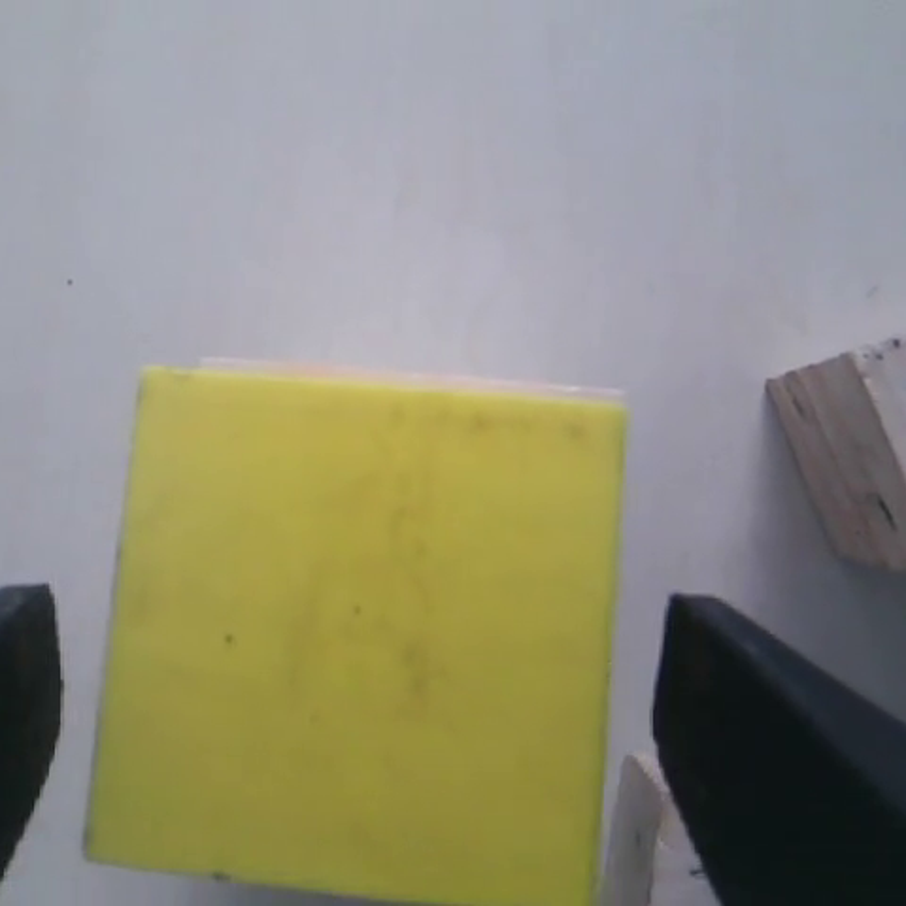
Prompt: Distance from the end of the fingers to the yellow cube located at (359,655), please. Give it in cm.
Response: My estimate: 1.1 centimeters.

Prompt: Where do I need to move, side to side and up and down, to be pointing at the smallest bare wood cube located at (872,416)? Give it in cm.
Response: Just 10.6 centimeters right and 0.2 centimeters up.

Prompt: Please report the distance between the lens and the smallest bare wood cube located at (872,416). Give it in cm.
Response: It's about 19.7 centimeters away.

